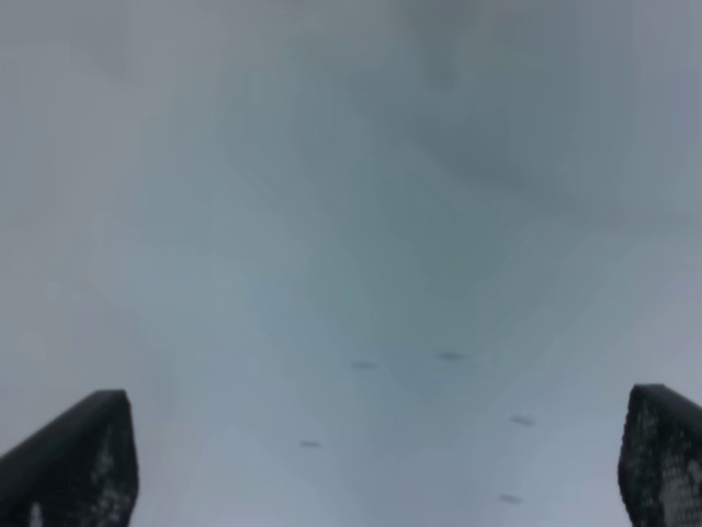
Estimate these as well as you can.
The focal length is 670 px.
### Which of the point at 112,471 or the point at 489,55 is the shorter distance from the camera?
point at 112,471

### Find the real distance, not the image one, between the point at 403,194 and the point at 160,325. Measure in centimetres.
9.9

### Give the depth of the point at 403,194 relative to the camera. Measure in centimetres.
23.3

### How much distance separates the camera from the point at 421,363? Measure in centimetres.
24.4

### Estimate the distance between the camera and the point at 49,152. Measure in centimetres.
23.1

